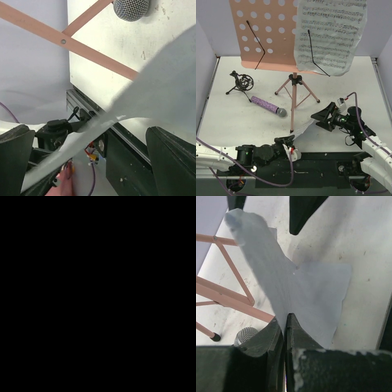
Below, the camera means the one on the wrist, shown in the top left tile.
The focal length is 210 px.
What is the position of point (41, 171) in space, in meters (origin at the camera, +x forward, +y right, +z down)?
(0.253, -0.069, 0.091)

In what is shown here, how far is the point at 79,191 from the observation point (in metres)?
0.859

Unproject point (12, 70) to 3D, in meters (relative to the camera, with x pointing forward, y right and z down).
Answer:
(0.740, -0.304, -0.099)

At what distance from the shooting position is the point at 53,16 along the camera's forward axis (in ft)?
2.442

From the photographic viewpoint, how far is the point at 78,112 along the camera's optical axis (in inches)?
27.35

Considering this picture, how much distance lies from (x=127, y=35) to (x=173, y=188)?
1.033ft

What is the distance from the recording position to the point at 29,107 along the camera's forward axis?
0.799 metres

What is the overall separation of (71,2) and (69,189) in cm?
74.9

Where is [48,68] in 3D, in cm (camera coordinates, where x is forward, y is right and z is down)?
(78.6, -18.6, -11.1)

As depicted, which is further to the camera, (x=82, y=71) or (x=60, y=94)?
(x=60, y=94)

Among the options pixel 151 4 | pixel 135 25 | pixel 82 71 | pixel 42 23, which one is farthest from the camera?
pixel 82 71

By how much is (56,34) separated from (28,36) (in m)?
0.573

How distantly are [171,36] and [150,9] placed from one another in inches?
2.46

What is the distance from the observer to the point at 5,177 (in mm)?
99

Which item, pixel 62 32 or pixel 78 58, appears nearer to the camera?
pixel 62 32

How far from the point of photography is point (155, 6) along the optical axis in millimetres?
297

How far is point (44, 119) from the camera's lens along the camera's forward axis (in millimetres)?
833

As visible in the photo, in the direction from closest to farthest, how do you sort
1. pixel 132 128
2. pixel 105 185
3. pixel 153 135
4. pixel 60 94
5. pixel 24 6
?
1. pixel 153 135
2. pixel 132 128
3. pixel 105 185
4. pixel 24 6
5. pixel 60 94

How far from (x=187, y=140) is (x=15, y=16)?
241mm

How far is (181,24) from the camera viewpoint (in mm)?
255

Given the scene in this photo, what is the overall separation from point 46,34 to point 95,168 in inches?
19.65

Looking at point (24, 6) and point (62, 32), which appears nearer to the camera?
point (62, 32)

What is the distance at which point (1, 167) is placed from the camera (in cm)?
9.4
